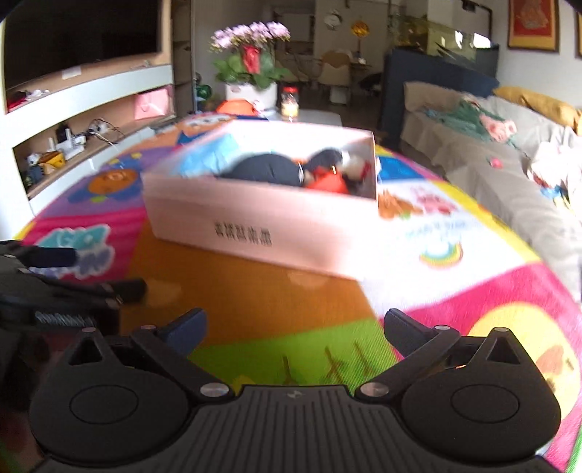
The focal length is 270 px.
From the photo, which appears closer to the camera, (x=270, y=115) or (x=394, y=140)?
(x=270, y=115)

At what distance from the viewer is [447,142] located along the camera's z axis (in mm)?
1021

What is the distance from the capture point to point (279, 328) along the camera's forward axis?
17.4cm

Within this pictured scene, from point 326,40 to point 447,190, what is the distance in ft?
18.047

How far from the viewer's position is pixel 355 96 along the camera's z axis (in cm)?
382.1

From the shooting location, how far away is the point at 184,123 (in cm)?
53.6

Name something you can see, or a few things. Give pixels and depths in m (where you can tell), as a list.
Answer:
- sofa (483, 160): 0.826 m
- yellow cushion (538, 102)
- potted plant (251, 65): 1.068 m
- white box (262, 218): 0.198 m
- dark television (80, 39)
- mat (254, 302): 0.191 m

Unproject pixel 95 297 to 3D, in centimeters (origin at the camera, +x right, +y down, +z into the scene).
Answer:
(-11.6, 3.0, 12.4)

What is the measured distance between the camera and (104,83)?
4.377ft

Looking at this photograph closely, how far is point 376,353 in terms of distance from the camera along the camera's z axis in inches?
6.27

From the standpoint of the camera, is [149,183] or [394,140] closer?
[149,183]

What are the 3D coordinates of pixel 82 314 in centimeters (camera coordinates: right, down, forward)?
(-12.0, 3.9, 11.5)

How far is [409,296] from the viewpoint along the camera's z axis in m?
0.196

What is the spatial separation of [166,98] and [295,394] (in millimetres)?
2694

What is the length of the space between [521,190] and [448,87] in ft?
5.011

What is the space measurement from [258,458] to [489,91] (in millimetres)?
2506

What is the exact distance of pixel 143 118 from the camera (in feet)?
6.705

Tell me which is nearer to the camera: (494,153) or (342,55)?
(494,153)
